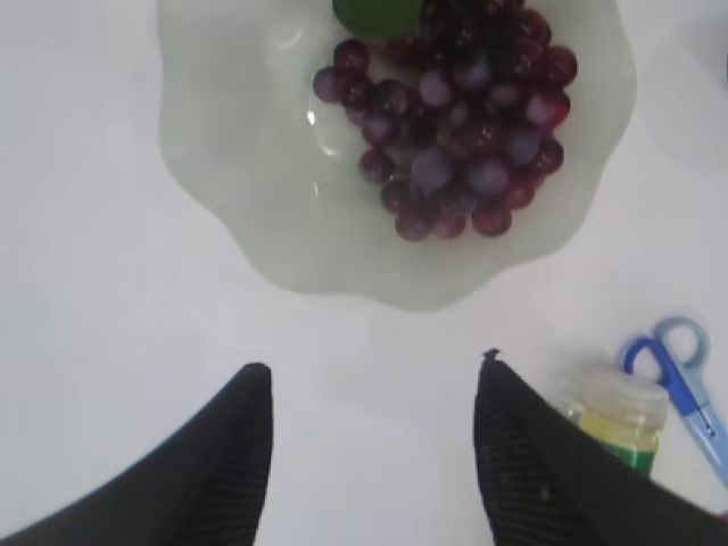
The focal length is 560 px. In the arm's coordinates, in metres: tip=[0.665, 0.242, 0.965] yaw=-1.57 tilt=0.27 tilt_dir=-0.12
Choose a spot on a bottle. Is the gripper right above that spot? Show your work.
Bottle: at (626, 406)
Where the gripper would land: (358, 279)
Offset right in the image ≈ 0.139 m
Offset up in the image ≈ -0.062 m
Image right, in the arm's axes = (cos(yaw), sin(yaw)) = (cos(-1.57), sin(-1.57)) = (0.001, -1.000)
Image up, in the arm's axes = (-sin(yaw), cos(yaw)) = (1.000, 0.001)
Move = offset right × image right + offset up × image up = 0.139 × (0.001, -1.000) + (-0.062) × (1.000, 0.001) = (-0.062, -0.139) m
Target = tip + move = (0.665, 0.242) + (-0.062, -0.139) = (0.603, 0.103) m
Length of the move = √((-0.062)² + (-0.139)²) = 0.152 m
Lined up (within 0.02 m)? 0.152 ≥ 0.02, so no
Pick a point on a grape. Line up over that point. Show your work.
Grape: at (349, 54)
Where the gripper would land: (358, 279)
Offset right in the image ≈ -0.006 m
Offset up in the image ≈ 0.115 m
Image right, in the arm's axes = (cos(yaw), sin(yaw)) = (cos(-1.57), sin(-1.57)) = (0.001, -1.000)
Image up, in the arm's axes = (-sin(yaw), cos(yaw)) = (1.000, 0.001)
Move = offset right × image right + offset up × image up = -0.006 × (0.001, -1.000) + 0.115 × (1.000, 0.001) = (0.115, 0.006) m
Target = tip + move = (0.665, 0.242) + (0.115, 0.006) = (0.780, 0.248) m
Length of the move = √(0.115² + 0.006²) = 0.115 m
Lined up before moving (within 0.02 m)? 0.115 ≥ 0.02, so no
